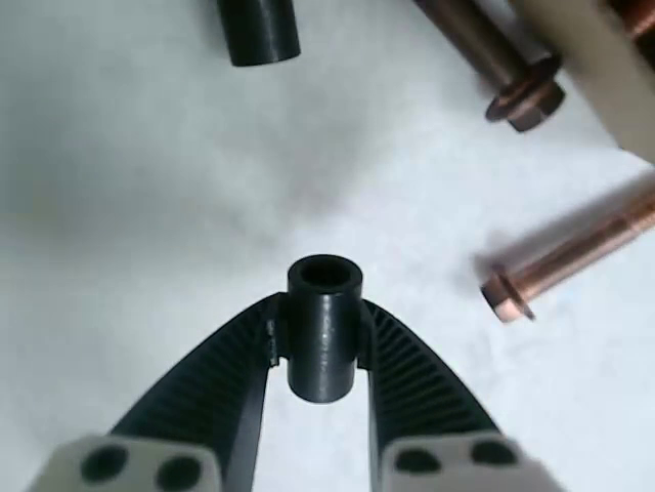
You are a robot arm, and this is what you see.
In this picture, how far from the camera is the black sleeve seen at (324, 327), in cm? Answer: 11.6
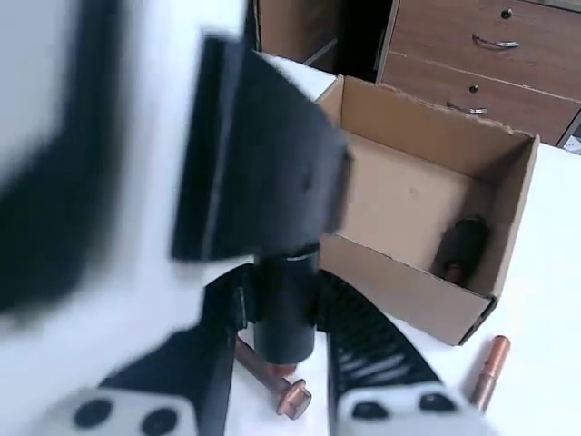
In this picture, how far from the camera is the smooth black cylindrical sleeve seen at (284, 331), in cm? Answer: 12.8
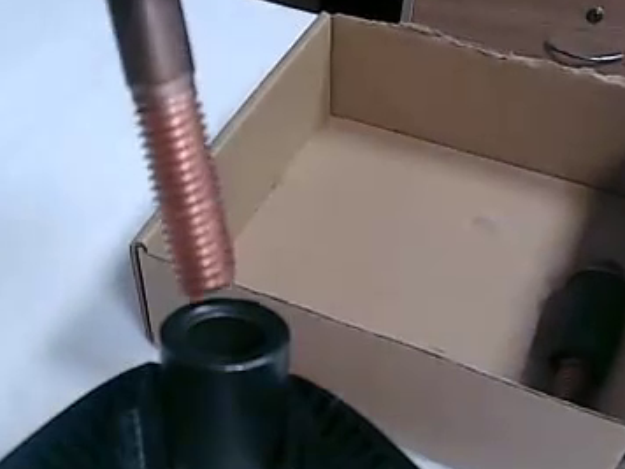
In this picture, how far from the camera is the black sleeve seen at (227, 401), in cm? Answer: 11.7
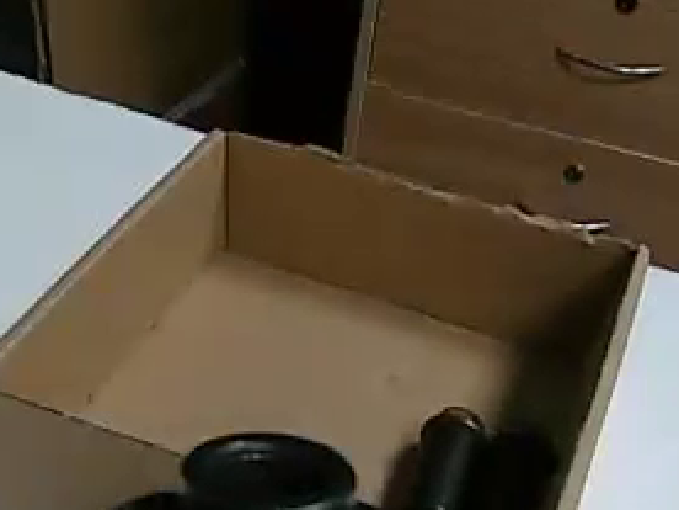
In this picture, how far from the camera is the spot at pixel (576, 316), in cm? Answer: 38.0
